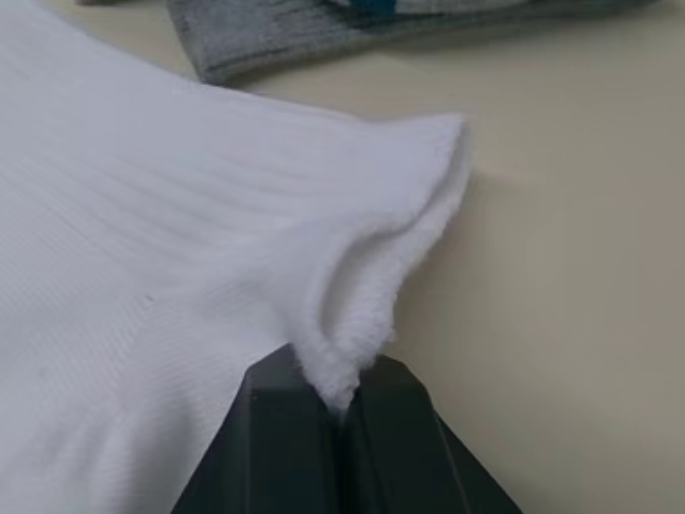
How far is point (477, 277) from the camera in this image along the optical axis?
0.114 meters

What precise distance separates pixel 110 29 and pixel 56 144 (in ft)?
0.124

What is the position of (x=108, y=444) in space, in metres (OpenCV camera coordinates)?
(-0.032, 0.026, 0.091)

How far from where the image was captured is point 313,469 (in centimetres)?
6.5

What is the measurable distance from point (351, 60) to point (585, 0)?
46 millimetres

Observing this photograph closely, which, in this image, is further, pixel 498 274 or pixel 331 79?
pixel 331 79

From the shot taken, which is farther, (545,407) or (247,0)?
(247,0)

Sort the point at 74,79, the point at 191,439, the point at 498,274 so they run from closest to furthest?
the point at 191,439
the point at 498,274
the point at 74,79

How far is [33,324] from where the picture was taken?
0.110 meters

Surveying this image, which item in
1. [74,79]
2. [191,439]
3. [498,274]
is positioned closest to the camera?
[191,439]

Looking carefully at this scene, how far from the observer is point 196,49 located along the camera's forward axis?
144mm

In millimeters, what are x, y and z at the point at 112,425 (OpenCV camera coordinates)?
(-32, 23, 94)

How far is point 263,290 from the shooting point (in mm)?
102

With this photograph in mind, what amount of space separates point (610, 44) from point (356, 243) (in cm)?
7.8

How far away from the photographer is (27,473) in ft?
0.303

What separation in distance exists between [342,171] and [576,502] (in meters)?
0.061

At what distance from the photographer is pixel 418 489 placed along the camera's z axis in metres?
0.065

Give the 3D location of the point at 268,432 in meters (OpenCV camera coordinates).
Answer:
(-0.007, 0.018, 0.069)

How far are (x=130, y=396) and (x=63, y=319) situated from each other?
22mm

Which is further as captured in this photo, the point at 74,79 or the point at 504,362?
the point at 74,79

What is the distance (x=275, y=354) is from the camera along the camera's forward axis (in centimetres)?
8.8

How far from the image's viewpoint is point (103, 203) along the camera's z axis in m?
0.122
